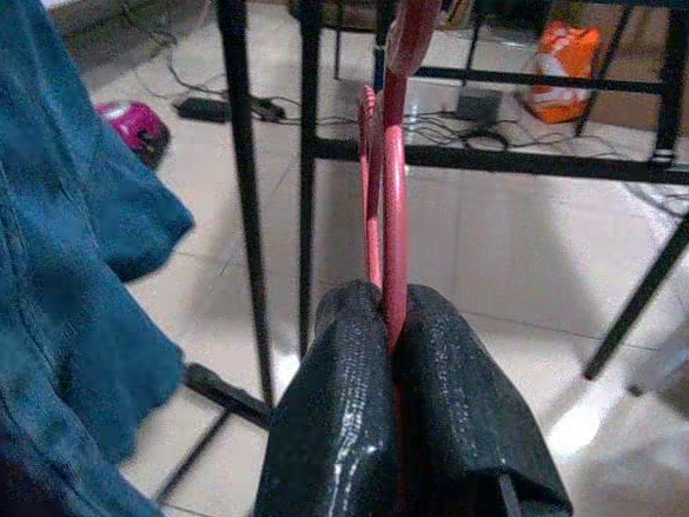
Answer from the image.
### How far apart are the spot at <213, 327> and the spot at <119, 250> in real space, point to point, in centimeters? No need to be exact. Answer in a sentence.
A straight line from the spot at <213, 327> to the spot at <119, 250> would be 60 centimeters long.

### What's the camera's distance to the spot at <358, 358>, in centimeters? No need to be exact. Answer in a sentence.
In this image, the depth of the spot at <358, 358> is roughly 6 centimeters.

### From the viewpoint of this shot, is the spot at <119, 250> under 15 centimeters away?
No.

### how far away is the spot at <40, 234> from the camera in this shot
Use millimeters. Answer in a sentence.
The spot at <40, 234> is at a depth of 231 millimeters.

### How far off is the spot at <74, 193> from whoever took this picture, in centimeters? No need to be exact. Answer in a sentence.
Relative to the camera, the spot at <74, 193> sits at a depth of 27 centimeters.

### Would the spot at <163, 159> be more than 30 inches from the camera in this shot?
Yes.

